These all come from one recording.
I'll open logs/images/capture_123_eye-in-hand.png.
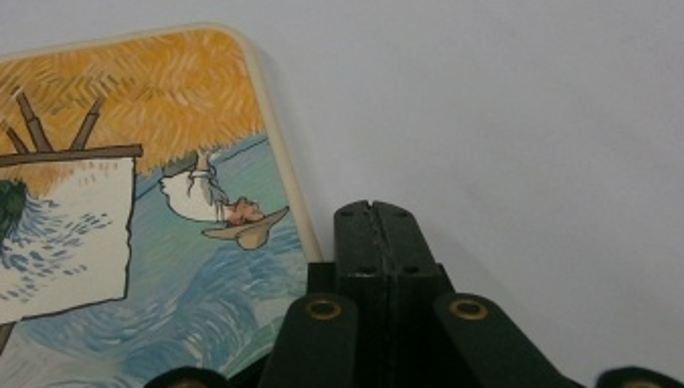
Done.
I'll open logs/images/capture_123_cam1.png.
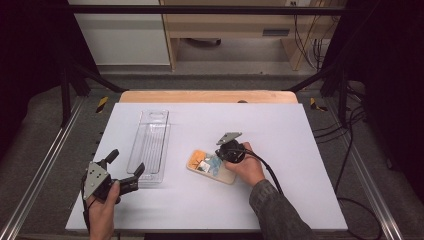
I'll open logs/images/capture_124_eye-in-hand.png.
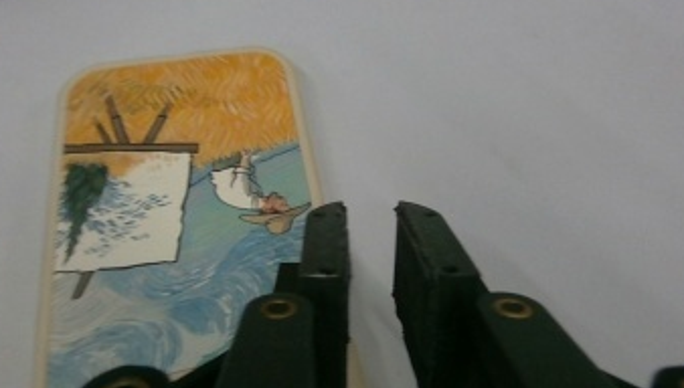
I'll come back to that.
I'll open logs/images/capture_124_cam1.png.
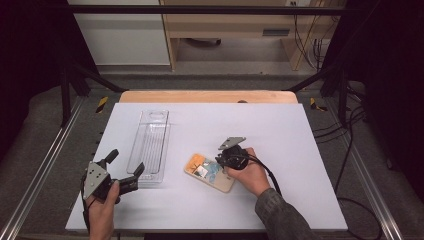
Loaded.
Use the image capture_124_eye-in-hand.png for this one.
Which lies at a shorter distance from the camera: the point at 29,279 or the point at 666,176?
the point at 29,279
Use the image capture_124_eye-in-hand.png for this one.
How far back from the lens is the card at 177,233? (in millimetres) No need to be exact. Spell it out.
one hundred thirty-six millimetres
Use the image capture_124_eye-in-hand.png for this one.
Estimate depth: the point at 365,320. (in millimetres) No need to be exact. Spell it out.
one hundred twenty-eight millimetres
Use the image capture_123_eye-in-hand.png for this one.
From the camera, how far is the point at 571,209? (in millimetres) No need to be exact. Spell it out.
one hundred twenty-nine millimetres
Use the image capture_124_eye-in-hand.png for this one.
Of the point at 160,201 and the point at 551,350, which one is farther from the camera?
the point at 160,201
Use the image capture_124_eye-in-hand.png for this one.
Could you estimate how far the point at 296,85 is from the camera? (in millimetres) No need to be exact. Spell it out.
one hundred sixty-two millimetres
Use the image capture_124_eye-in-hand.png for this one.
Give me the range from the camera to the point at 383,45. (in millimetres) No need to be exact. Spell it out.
one hundred eighty-one millimetres
